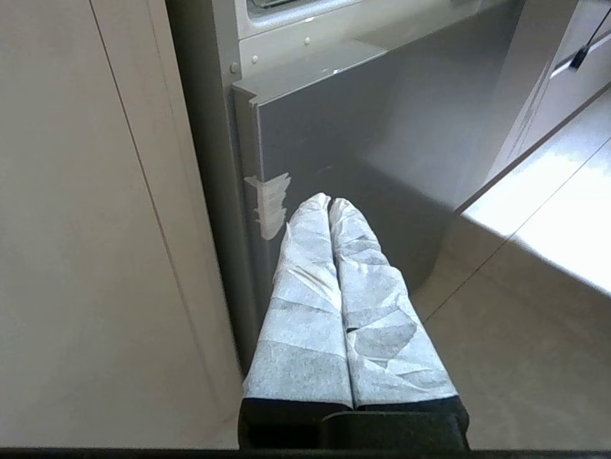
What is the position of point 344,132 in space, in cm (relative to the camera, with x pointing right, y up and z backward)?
(5.2, 13.1, -56.5)

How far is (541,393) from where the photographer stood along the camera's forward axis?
1078mm

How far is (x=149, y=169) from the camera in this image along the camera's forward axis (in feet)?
1.446

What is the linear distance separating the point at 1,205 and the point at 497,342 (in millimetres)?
1207

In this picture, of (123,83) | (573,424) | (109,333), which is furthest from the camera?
(573,424)

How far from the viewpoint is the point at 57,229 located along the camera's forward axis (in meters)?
0.403

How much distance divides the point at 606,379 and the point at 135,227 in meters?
1.262

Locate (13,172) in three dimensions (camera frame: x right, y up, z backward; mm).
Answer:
(-251, 49, -345)

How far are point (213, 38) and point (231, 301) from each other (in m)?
0.461

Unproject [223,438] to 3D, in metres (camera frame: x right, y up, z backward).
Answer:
(-0.196, -0.495, -0.962)

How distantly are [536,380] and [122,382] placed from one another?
3.385ft

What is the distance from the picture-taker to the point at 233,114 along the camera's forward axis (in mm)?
469

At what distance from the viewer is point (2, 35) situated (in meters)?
0.286

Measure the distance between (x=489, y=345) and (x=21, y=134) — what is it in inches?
47.11

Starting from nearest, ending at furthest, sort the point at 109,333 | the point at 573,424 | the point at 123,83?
the point at 123,83, the point at 109,333, the point at 573,424

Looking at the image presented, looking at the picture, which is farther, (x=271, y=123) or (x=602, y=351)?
(x=602, y=351)

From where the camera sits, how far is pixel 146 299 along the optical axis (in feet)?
1.779

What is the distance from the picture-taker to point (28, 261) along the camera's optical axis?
0.398 meters

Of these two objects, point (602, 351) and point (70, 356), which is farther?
point (602, 351)

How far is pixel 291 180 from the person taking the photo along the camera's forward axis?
1.755ft

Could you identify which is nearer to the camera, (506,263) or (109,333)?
(109,333)

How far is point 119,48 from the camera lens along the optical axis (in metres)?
0.354

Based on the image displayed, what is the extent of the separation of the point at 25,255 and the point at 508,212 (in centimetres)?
154.1
